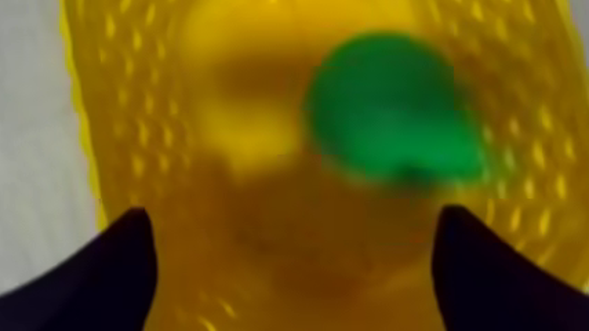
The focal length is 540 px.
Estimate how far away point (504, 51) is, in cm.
22.9
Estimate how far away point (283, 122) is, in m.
0.28
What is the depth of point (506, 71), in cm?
23.0
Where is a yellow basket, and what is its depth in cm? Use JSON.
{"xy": [105, 53], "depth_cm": 20.4}
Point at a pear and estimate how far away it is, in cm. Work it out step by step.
Pixel: (395, 115)
Opposite edges: (386, 30), (403, 188)
Apparent size = sqrt((403 - 386)**2 + (188 - 30)**2) = 159 px
Real size ~ 8.4 cm
Distance = focal length * real size / apparent size = 540 * 8.4 / 159 = 28.5 cm
